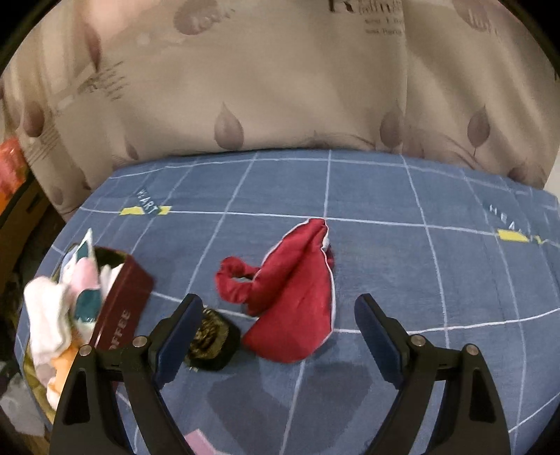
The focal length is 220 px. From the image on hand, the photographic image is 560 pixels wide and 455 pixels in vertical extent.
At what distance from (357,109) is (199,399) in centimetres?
39.3

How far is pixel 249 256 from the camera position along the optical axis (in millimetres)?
218

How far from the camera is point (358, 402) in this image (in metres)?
0.115

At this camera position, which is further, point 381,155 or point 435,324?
point 381,155

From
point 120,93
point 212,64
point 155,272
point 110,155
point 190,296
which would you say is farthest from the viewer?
point 110,155

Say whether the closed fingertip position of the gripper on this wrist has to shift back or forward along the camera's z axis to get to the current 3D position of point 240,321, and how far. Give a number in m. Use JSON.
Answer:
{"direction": "forward", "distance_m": 0.044}

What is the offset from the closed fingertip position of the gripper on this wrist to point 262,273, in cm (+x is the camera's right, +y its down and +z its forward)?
(-1.2, -1.3, 1.0)

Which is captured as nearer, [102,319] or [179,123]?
[102,319]

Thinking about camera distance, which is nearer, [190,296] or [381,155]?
[190,296]

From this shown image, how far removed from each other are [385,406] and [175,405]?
0.542 feet

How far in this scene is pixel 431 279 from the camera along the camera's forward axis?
0.166 metres

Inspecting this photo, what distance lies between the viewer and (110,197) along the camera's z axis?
1.199ft

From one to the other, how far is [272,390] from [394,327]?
4.27 inches

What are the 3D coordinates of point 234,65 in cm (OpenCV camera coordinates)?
(-6.6, -25.7, 24.1)

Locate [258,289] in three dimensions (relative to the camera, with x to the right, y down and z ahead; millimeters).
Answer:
(-13, 34, 138)

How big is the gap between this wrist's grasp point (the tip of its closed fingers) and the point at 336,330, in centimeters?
6.5

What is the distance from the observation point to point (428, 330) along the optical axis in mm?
137

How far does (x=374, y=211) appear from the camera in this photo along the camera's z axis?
0.232 meters

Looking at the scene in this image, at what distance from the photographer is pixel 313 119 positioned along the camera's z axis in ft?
0.962

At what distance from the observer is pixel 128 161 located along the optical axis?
43.5cm

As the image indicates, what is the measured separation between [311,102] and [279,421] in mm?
373

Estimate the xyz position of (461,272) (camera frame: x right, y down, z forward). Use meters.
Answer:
(0.190, 0.036, 0.162)

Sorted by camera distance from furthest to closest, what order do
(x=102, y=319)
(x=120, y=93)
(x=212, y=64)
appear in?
(x=120, y=93)
(x=212, y=64)
(x=102, y=319)

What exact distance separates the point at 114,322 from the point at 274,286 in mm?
159

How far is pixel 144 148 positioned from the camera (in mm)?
387

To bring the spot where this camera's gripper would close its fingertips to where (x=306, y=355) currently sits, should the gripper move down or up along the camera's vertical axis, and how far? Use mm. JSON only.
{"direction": "down", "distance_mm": 42}

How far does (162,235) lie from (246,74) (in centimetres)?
26.3
